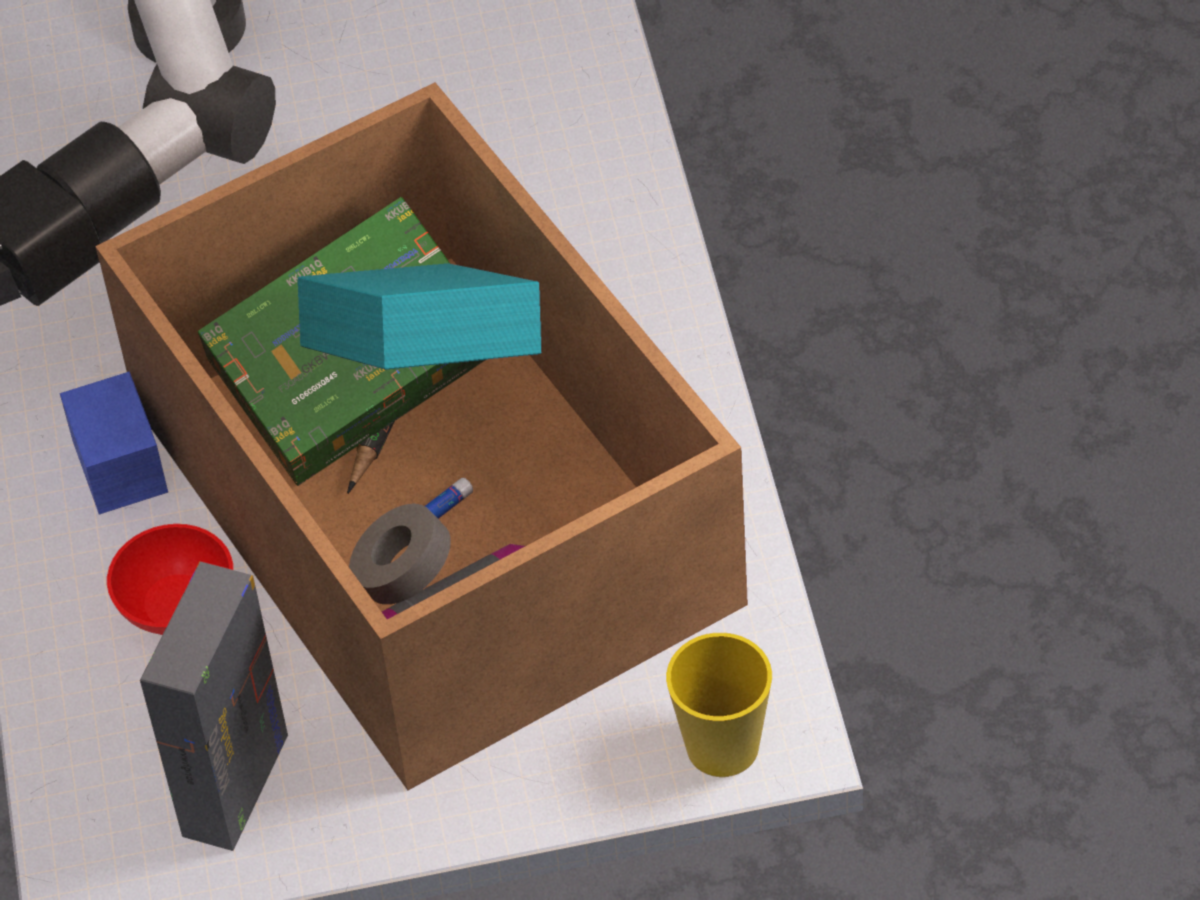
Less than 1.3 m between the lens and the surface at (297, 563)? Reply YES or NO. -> NO.
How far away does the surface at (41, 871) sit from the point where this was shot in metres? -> About 2.35 m.
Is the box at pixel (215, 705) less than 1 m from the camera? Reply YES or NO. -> NO.
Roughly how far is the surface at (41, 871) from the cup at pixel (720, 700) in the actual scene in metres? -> About 0.44 m.
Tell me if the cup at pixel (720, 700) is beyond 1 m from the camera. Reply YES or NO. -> YES.
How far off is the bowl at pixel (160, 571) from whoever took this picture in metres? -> About 2.48 m.
